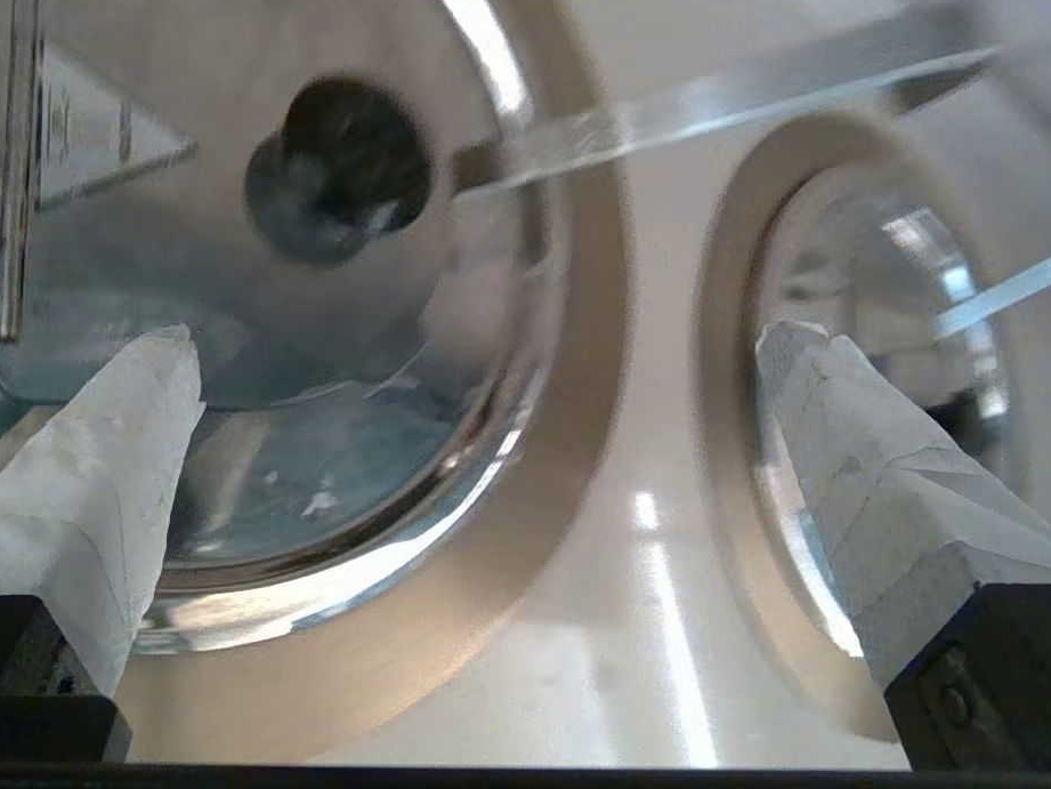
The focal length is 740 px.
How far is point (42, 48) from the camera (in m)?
0.191
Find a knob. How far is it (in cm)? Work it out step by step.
Location: (342, 168)
Edges: (251, 220), (412, 121)
Size in the image = sqrt((412 - 251)^2 + (220 - 121)^2) = 189 px
True size: about 5.5 cm
Depth = focal length * true size / size in the image = 740 * 5.5 / 189 = 21.5 cm
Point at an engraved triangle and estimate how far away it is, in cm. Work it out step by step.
Location: (97, 137)
Edges: (37, 125), (167, 126)
Size in the image = sqrt((167 - 37)^2 + (126 - 125)^2) = 130 px
True size: about 3.3 cm
Depth = focal length * true size / size in the image = 740 * 3.3 / 130 = 18.8 cm
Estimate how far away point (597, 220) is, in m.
0.297
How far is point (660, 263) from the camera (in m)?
0.318
